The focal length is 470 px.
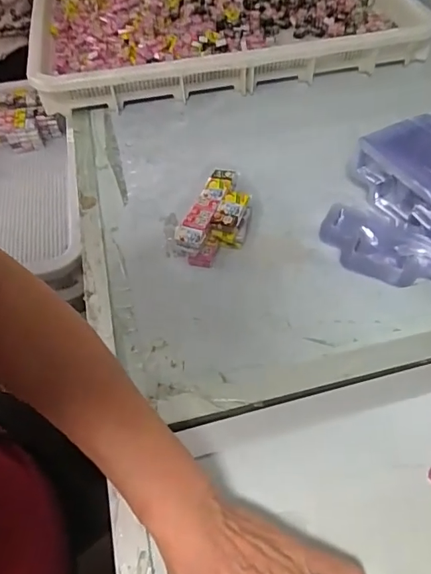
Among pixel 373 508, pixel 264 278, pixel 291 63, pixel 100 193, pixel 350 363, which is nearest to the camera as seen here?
pixel 373 508

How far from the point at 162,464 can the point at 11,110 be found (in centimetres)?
73.2

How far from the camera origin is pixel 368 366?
16.45 inches

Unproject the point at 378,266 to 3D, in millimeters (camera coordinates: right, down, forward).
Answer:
(165, -21, 468)

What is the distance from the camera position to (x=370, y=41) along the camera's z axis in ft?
2.255

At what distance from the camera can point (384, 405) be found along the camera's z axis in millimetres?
389

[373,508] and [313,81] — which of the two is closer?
[373,508]

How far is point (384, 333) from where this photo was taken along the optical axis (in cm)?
44.0

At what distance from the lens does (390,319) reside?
44.7cm

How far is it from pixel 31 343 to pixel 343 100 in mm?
636

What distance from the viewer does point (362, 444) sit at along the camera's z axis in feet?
1.205

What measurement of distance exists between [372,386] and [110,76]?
52.3 centimetres

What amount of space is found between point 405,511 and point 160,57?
2.187 ft

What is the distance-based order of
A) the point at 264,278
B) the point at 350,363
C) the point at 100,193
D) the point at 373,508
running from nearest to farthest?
the point at 373,508 → the point at 350,363 → the point at 264,278 → the point at 100,193

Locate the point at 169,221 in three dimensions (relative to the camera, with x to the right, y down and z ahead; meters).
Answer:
(-0.054, -0.078, 0.549)

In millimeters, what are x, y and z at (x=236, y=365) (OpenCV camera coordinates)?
(19, 72, 426)

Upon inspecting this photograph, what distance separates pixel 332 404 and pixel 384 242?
20.9 centimetres

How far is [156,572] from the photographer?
326 millimetres

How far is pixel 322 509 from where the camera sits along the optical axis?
34.2 cm

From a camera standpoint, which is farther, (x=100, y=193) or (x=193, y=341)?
(x=100, y=193)

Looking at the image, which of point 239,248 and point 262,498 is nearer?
point 262,498

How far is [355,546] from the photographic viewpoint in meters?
0.328

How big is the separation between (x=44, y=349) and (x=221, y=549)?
0.173m
